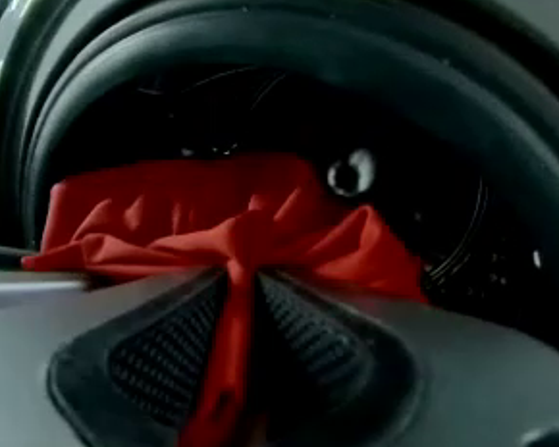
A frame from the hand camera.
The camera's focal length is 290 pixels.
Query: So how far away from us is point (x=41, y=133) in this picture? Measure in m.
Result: Measured from the camera, point (x=41, y=133) is 0.138 m away.
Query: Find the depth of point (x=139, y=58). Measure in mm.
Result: In camera coordinates, point (x=139, y=58) has a depth of 100 mm.
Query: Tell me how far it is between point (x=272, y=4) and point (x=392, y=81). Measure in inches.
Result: Point (x=392, y=81) lies at a distance from point (x=272, y=4) of about 1.9 in.
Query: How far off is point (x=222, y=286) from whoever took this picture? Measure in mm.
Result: The distance from the camera to point (x=222, y=286) is 112 mm.
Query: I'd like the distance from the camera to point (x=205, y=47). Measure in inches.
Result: From the viewpoint of this photo, point (x=205, y=47) is 3.6 in away.
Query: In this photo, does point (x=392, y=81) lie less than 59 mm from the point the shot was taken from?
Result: no
